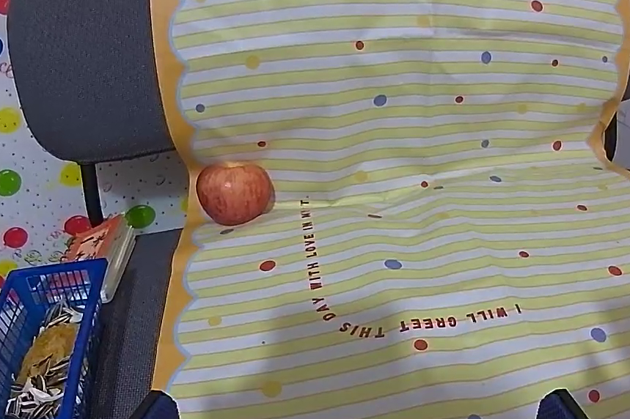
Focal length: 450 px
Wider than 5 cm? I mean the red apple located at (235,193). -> Yes.
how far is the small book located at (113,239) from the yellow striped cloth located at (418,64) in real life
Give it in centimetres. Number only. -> 36.9
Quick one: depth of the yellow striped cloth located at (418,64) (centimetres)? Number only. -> 44.8
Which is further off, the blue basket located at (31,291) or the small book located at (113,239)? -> small book
